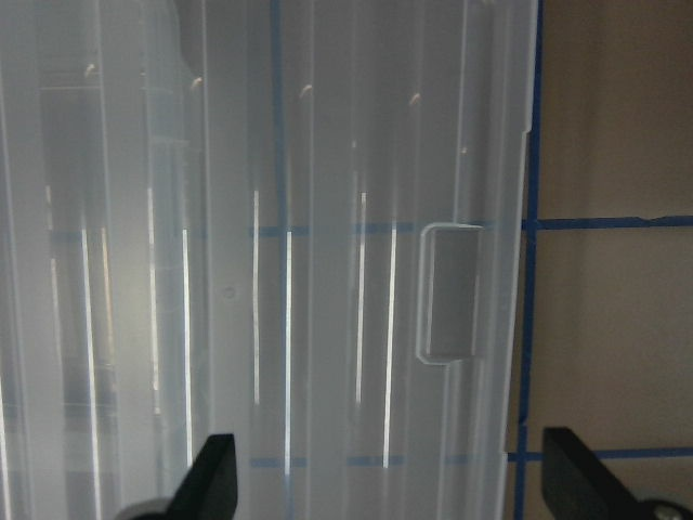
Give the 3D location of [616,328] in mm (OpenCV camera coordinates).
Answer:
(265, 68, 497)

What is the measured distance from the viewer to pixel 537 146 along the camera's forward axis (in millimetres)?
471

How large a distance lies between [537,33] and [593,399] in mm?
358

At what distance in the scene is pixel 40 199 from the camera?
425mm

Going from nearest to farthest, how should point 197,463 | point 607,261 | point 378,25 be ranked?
point 197,463 → point 378,25 → point 607,261

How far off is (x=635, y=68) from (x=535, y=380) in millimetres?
309

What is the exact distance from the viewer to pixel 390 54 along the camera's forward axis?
1.500 feet

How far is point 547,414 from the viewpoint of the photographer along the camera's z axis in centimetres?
51.1

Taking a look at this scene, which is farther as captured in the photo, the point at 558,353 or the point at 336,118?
the point at 558,353

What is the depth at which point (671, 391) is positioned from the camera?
0.506 m

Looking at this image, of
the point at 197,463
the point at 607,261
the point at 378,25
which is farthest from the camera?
the point at 607,261

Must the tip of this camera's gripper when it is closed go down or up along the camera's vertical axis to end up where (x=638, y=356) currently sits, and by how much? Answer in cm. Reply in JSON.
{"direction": "down", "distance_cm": 3.9}

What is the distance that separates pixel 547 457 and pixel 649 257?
1.376 feet

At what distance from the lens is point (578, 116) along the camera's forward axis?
1.526ft

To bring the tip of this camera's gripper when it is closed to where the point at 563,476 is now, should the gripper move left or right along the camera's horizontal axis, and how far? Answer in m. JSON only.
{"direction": "right", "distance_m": 0.044}

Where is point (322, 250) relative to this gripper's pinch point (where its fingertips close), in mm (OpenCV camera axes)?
(-37, -67, 325)

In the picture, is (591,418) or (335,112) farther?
(591,418)

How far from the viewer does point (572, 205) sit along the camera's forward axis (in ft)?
1.569

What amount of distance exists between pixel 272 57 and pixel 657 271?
418mm

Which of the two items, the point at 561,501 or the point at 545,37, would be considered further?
the point at 545,37

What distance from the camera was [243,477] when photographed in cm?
51.6

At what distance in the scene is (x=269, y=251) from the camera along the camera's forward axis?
19.04 inches

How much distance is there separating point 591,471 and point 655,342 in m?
0.455

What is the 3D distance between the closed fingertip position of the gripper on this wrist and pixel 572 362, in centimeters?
40.5

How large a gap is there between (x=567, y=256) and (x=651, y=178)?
105 millimetres

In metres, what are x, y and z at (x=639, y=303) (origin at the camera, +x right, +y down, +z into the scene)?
(0.285, 0.043, 0.493)

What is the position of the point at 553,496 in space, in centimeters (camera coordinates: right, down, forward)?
(5.6, 6.5, 13.8)
